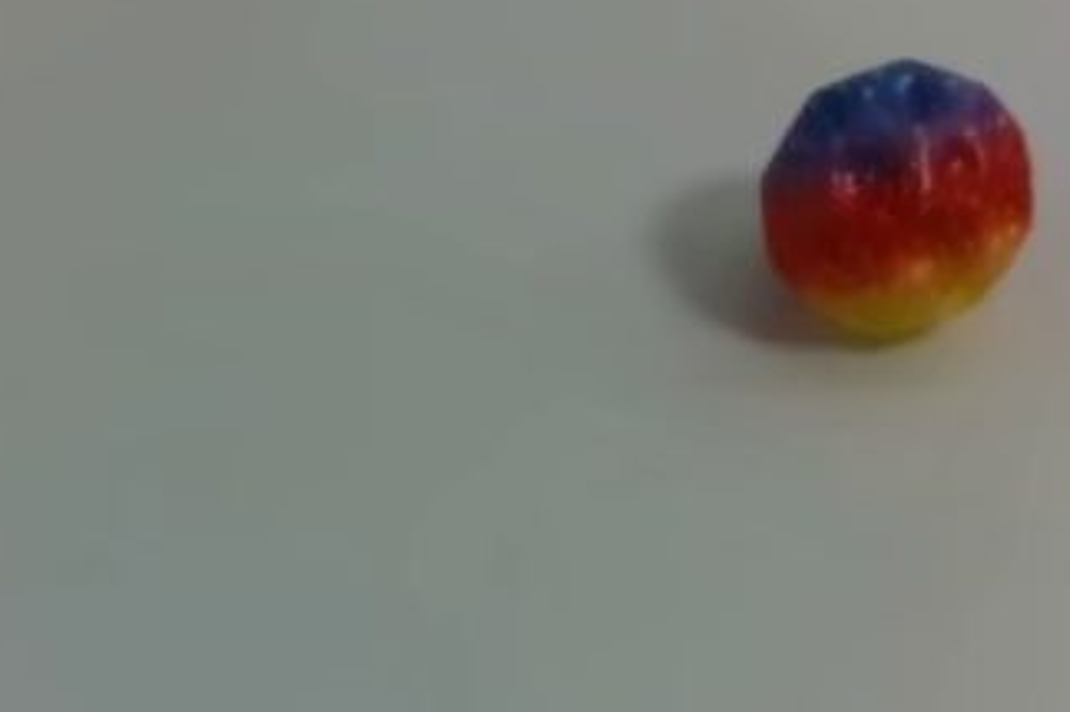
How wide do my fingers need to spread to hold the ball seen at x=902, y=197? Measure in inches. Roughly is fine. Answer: Just about 3 inches.
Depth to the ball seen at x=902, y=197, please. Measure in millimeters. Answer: Depth: 531 millimeters.
